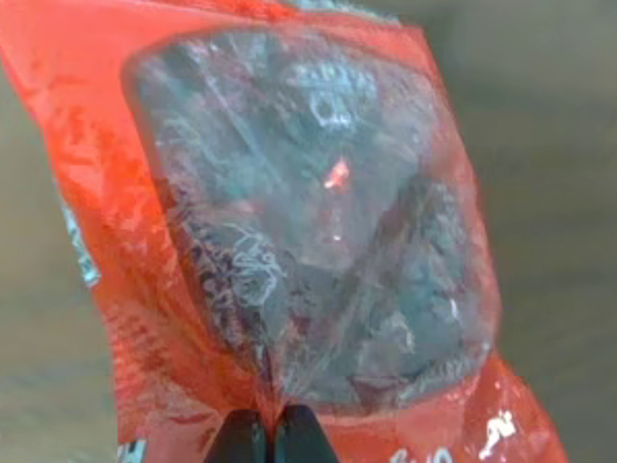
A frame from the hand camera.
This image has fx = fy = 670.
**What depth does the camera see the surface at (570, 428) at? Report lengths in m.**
That's 0.182m.

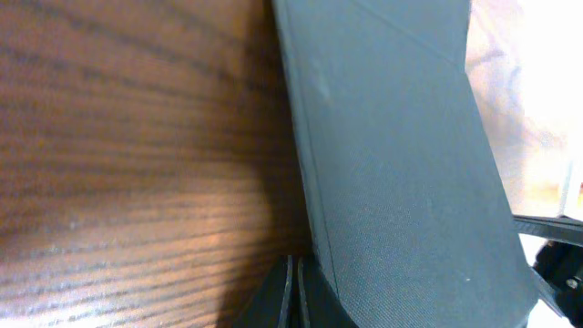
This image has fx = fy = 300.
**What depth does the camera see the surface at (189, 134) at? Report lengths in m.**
That's 0.113m.

